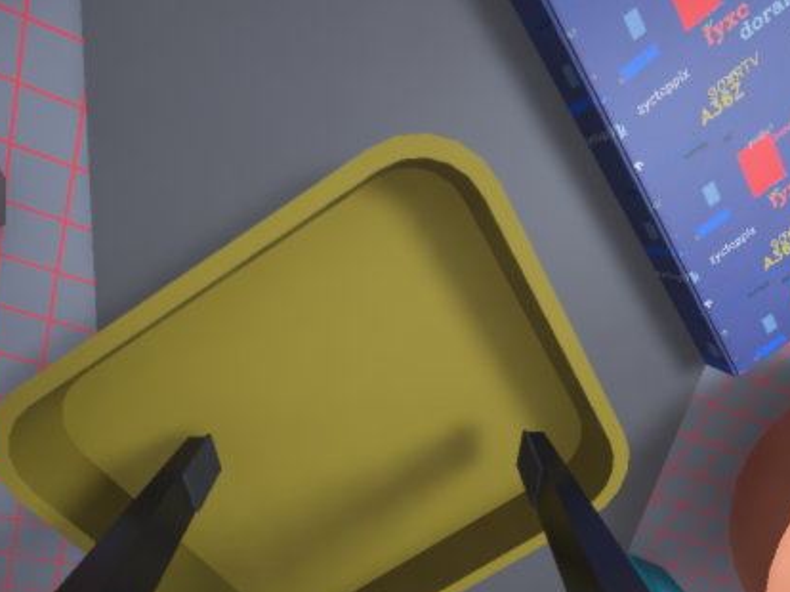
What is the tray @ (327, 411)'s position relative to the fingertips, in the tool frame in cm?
Left by 1.5 centimetres; up by 0.7 centimetres; forward by 1.1 centimetres.
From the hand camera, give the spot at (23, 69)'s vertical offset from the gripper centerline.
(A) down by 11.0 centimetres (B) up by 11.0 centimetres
(B) up by 11.0 centimetres
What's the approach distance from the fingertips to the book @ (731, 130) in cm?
2.8 centimetres.
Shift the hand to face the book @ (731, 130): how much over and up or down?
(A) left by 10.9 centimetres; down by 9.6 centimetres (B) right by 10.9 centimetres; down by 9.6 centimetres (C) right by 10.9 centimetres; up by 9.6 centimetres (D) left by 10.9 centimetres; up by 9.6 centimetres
(C) right by 10.9 centimetres; up by 9.6 centimetres
